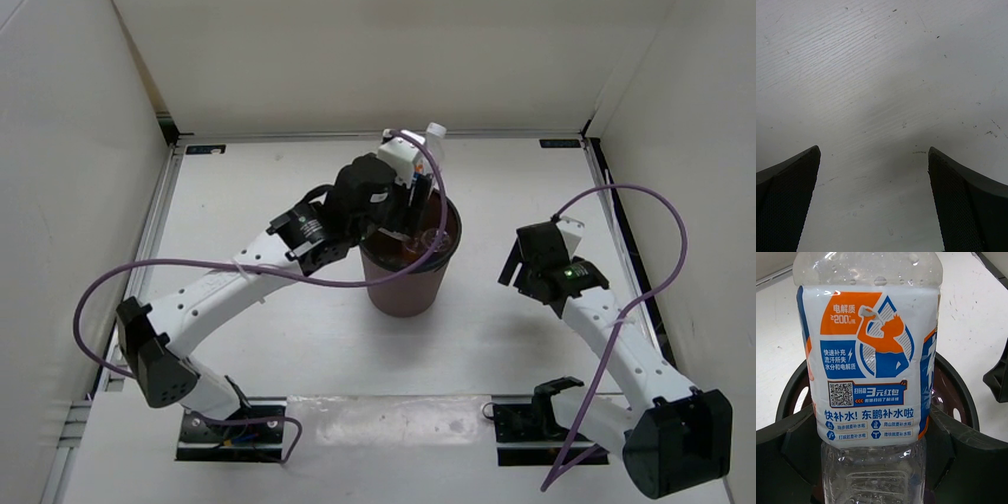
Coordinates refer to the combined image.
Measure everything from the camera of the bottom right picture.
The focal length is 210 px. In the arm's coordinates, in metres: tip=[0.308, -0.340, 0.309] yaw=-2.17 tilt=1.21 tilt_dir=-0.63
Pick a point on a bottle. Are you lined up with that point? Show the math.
Bottle: pixel (870, 373)
Spot straight below the gripper: (874, 403)
Gap right in the picture ≈ -0.005 m
Gap up in the picture ≈ -0.001 m
Picture right, in the arm's axes = (cos(yaw), sin(yaw)) = (cos(-2.17), sin(-2.17)) = (-0.564, -0.826)
Picture up, in the arm's axes = (-sin(yaw), cos(yaw)) = (0.826, -0.564)
Move = gap right × picture right + gap up × picture up = -0.005 × (-0.564, -0.826) + (-0.001) × (0.826, -0.564) = (0.002, 0.005) m
Target = tip + move = (0.308, -0.340) + (0.002, 0.005) = (0.310, -0.335) m
Length of the move = √(0.002² + 0.005²) = 0.005 m
Lined up (within 0.02 m)? 0.005 < 0.02, so yes
